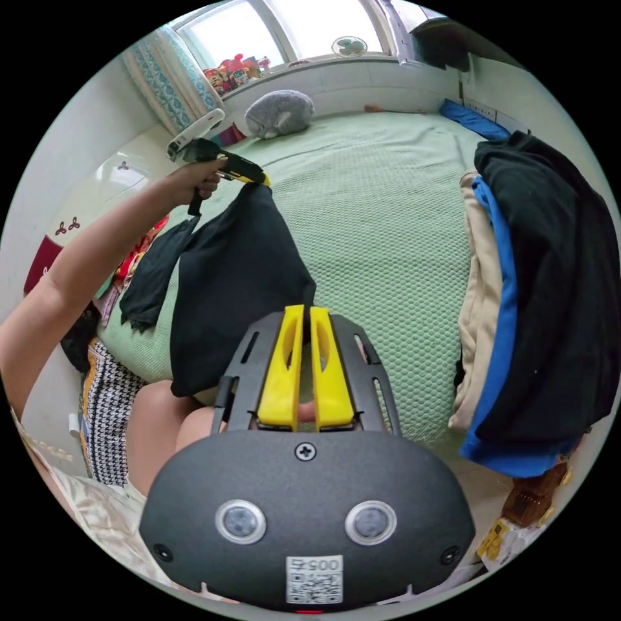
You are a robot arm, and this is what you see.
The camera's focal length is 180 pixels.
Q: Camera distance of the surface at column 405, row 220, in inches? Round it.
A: The camera is 9 in from the surface at column 405, row 220.
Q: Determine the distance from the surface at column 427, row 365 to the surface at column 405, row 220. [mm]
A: The distance is about 212 mm.
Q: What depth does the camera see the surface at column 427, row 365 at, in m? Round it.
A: About 0.16 m from the camera.
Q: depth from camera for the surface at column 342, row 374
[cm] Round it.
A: Close to 7 cm.
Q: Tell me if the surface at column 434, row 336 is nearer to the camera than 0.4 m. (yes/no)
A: yes
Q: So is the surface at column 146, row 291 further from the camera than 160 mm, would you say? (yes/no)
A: yes
